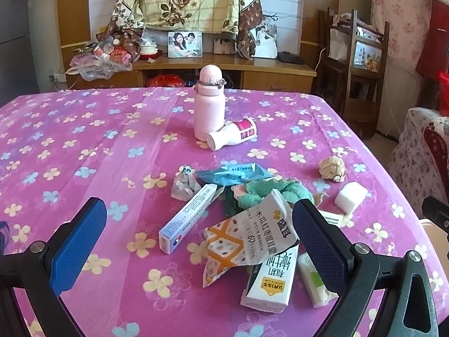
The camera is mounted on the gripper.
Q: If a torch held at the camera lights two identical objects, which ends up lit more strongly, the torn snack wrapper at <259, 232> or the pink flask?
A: The torn snack wrapper.
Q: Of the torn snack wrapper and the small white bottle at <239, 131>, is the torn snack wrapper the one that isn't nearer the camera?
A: No.
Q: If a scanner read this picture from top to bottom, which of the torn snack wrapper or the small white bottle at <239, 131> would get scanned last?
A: The torn snack wrapper.
